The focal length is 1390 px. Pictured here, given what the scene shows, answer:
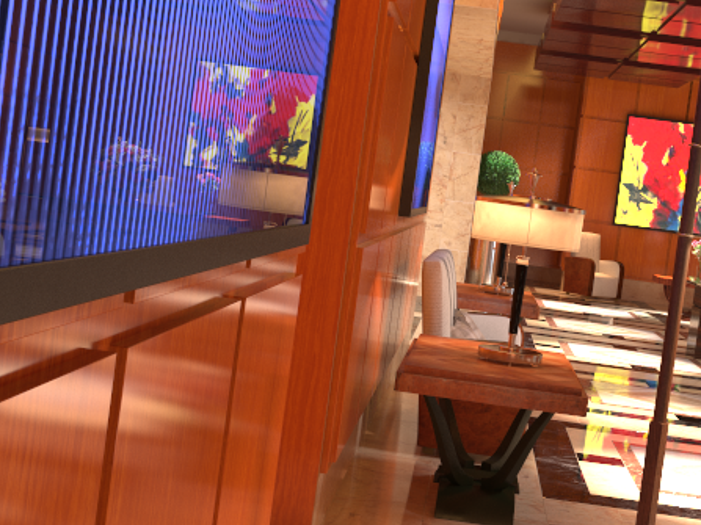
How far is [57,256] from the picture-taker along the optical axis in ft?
3.63

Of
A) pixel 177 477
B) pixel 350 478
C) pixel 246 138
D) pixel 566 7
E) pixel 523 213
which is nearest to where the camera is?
pixel 246 138

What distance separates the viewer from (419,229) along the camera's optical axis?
9.25m

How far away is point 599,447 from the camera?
7.55m

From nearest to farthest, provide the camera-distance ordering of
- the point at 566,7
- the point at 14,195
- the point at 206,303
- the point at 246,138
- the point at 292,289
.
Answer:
the point at 14,195, the point at 246,138, the point at 206,303, the point at 292,289, the point at 566,7

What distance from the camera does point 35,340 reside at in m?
1.33

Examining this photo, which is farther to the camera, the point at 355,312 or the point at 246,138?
the point at 355,312

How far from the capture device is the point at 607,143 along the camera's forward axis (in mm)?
21379

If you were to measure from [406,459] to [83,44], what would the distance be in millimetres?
5573

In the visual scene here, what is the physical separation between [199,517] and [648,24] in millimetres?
12730

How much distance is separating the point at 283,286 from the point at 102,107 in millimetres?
1686

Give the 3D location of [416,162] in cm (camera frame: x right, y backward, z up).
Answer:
(31, -652, 47)

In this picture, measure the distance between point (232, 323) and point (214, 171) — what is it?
2.11 ft

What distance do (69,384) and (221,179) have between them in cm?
44

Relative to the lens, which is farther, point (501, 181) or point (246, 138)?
point (501, 181)

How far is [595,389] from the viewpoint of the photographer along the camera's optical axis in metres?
10.0

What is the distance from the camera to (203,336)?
2.05m

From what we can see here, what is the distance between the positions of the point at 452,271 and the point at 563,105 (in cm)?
1652

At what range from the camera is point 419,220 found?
9570 mm

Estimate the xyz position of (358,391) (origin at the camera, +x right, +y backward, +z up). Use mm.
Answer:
(32, -5485, -505)

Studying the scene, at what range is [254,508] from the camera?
289 cm

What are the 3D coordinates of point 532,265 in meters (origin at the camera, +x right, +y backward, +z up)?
(3.13, -23.81, -0.05)

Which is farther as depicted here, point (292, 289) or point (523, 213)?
point (523, 213)
